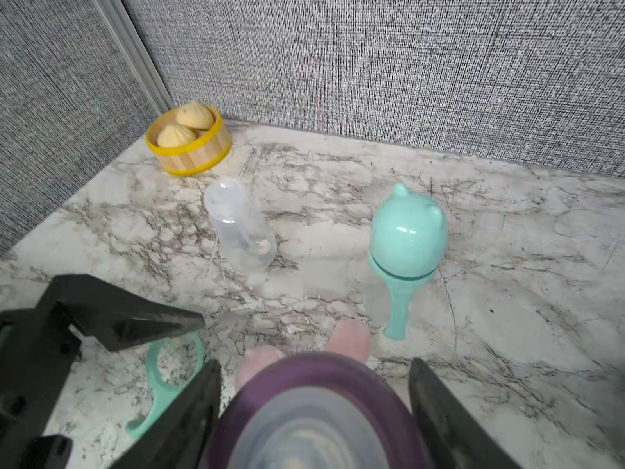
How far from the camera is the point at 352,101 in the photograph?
1.778ft

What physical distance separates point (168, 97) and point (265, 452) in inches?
35.94

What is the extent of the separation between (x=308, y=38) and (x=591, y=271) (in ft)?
1.892

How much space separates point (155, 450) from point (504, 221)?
1.638 ft

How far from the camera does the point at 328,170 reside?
53.5 centimetres

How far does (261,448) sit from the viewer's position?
0.225ft

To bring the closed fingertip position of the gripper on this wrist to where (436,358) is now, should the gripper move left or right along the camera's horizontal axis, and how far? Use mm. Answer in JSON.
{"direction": "right", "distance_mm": 148}

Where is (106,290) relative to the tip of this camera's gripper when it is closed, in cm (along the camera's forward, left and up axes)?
(7.1, 13.2, 1.5)

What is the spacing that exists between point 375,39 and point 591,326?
500mm

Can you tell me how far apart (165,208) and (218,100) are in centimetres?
33.3

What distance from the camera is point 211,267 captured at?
0.434 meters

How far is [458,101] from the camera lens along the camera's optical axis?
0.450 m

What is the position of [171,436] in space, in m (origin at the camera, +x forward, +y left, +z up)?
(0.062, 0.032, -0.043)

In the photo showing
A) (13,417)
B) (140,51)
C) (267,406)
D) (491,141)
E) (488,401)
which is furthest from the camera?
(140,51)

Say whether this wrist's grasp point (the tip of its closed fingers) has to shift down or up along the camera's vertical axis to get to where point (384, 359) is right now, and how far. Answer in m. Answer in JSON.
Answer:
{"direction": "down", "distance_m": 0.094}

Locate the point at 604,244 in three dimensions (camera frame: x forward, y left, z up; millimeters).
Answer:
(373, -422, -13)

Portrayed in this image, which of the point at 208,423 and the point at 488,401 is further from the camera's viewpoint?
the point at 488,401

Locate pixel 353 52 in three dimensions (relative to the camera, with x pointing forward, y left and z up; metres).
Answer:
(0.480, -0.077, 0.316)

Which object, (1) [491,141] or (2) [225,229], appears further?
(1) [491,141]

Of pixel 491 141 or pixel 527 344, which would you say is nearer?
pixel 527 344

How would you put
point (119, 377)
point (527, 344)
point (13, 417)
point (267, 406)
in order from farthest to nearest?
1. point (119, 377)
2. point (527, 344)
3. point (13, 417)
4. point (267, 406)

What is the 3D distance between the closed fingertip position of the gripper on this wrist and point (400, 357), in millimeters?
268

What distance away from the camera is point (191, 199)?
1.754 ft

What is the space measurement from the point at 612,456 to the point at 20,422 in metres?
0.463

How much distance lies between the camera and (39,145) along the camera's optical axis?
564mm

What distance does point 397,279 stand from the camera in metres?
0.240

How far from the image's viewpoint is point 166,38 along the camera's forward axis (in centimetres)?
63.5
